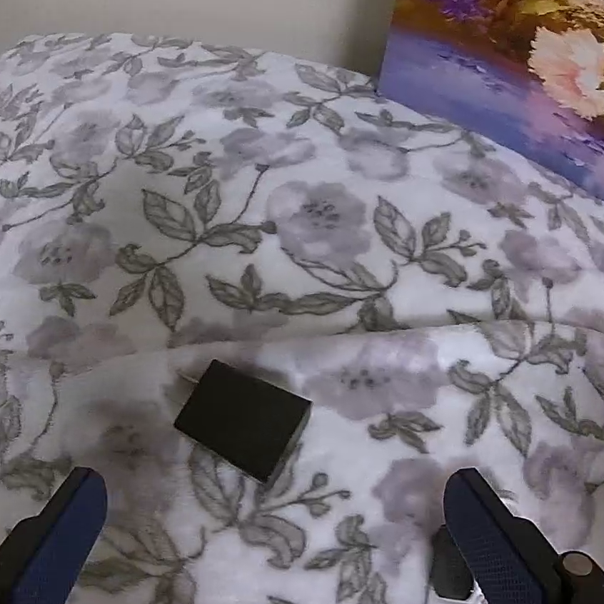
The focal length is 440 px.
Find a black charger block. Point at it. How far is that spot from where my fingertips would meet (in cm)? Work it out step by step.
Where the fingertips would meet: at (271, 465), depth ≈ 13.1 cm
Black charger block: at (244, 429), depth ≈ 18.9 cm
Ahead = object depth - fingertip depth = 18.9 - 13.1 = 5.8 cm
Right of the fingertips ≈ -1.2 cm
Down from the fingertips ≈ -0.1 cm
Straight-line distance = √(ahead² + right² + down²) = √(5.8² + (-1.2)² + (-0.1)²) = 5.9 cm
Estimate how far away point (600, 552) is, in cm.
18.2
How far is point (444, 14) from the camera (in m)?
0.25
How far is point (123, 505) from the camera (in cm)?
19.9
